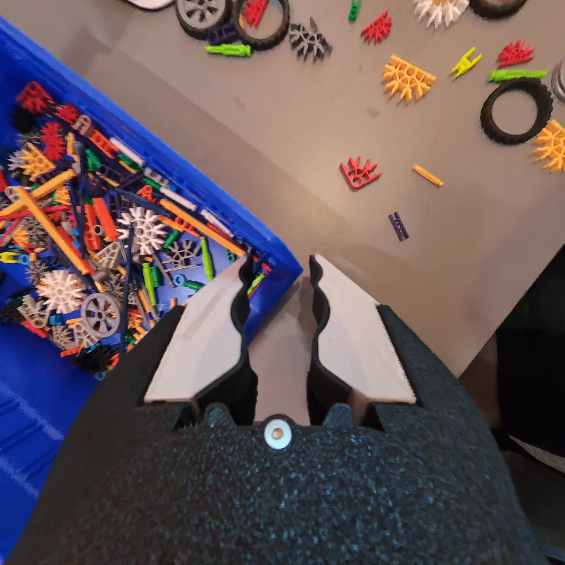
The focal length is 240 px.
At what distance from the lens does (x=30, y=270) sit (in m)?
0.209

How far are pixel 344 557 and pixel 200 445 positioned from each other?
3.1cm

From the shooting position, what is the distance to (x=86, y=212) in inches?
7.92

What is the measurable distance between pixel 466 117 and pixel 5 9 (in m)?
0.401

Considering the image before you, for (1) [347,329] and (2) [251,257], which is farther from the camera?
(2) [251,257]

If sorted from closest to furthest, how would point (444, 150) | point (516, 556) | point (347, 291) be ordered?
point (516, 556), point (347, 291), point (444, 150)

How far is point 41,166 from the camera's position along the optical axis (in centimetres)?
20.3

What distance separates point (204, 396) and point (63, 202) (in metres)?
0.241

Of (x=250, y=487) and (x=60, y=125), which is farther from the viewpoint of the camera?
(x=60, y=125)

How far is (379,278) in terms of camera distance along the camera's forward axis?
0.193 metres

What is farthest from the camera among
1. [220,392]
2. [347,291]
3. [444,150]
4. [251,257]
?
[444,150]

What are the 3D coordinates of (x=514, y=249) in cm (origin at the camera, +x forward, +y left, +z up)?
(18.3, -17.9, 2.6)

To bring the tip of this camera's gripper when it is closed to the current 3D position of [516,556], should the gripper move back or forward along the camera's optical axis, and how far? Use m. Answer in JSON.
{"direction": "back", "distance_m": 0.113}

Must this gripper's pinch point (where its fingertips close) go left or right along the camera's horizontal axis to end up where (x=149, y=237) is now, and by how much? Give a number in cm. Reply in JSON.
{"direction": "left", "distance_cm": 11.0}

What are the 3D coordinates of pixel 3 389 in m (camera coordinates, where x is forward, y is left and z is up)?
(0.170, 0.200, -0.076)

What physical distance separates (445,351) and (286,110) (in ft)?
0.766

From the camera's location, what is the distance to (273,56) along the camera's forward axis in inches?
7.52

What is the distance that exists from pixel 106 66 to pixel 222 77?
0.340 feet

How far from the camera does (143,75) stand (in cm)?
20.1

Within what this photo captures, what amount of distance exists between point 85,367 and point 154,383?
205mm

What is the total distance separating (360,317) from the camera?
3.46 inches

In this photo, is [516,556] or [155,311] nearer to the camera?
[516,556]

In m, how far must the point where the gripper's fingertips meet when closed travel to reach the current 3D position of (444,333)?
0.147

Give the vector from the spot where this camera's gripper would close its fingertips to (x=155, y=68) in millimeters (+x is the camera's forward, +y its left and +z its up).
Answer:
(48, 107, 165)

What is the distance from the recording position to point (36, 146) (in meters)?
0.207

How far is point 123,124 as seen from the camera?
0.113 meters

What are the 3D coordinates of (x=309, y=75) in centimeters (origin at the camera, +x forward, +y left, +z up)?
(19.0, -2.1, 16.6)
